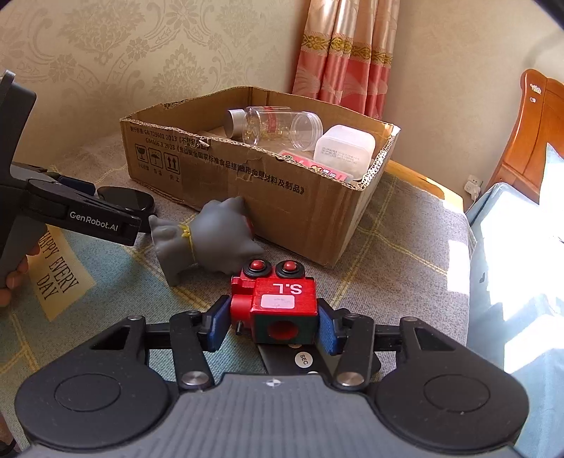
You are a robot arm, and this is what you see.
the red toy train grasp width: 0.044 m
farther from lens, the white container or the red toy train: The white container
